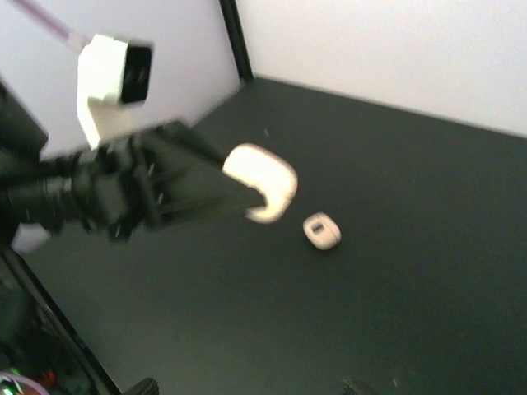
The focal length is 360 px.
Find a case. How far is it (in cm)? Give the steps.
Position in the image: (263, 178)
Opposite edges: (224, 161), (289, 204)
Span in the image = sqrt((289 - 224)^2 + (204 - 161)^2) = 78 px
Real span ≈ 5.4 cm
Distance from the camera = focal length * real span / span in the image = 360 * 5.4 / 78 = 24.9 cm
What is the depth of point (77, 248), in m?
0.67
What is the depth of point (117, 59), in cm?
22.1
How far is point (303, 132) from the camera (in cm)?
74.9
